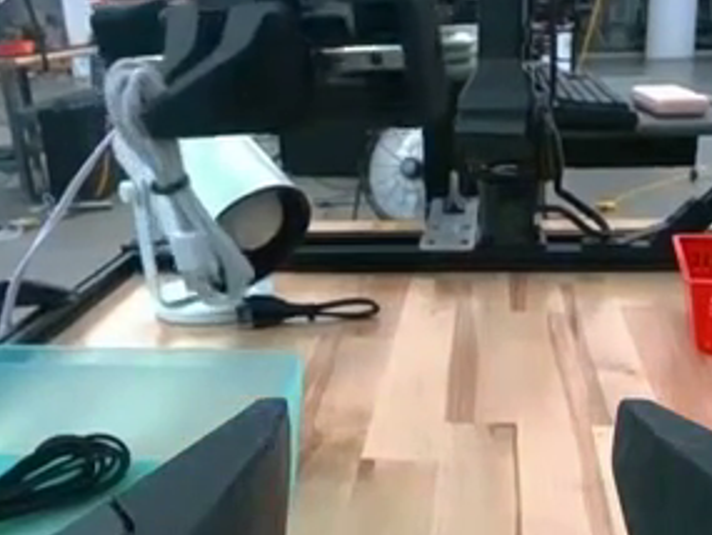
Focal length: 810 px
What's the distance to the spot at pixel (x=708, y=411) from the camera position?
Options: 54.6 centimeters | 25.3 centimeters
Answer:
54.6 centimeters
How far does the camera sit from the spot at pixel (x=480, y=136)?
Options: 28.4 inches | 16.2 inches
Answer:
28.4 inches
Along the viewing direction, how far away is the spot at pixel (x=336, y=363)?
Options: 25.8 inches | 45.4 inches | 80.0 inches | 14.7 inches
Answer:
25.8 inches
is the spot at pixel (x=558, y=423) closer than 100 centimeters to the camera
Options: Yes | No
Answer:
Yes
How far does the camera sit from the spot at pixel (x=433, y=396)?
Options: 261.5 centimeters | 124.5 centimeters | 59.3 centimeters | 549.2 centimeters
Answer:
59.3 centimeters
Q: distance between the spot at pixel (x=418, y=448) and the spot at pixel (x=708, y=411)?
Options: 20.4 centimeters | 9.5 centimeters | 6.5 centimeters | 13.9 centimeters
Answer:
20.4 centimeters
